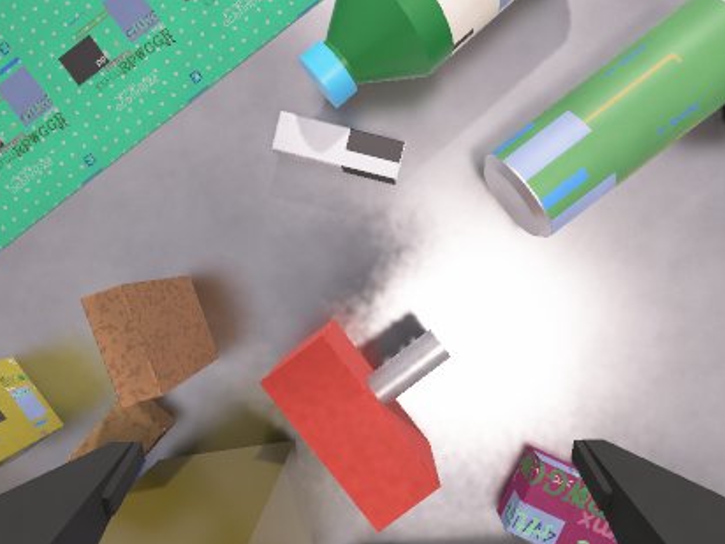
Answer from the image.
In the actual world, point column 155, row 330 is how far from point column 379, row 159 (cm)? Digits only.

14.0

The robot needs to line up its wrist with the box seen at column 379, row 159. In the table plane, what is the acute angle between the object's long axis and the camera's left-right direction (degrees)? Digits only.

14

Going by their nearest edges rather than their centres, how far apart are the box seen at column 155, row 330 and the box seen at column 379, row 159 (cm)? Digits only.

8.6

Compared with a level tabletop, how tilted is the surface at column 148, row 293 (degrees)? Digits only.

90

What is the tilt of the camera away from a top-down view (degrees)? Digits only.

3

